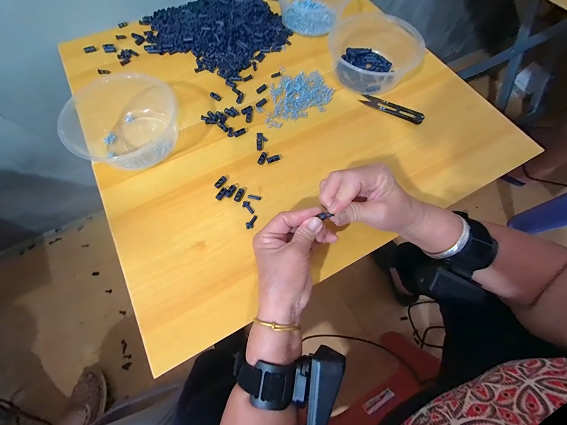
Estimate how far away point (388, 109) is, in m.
0.376
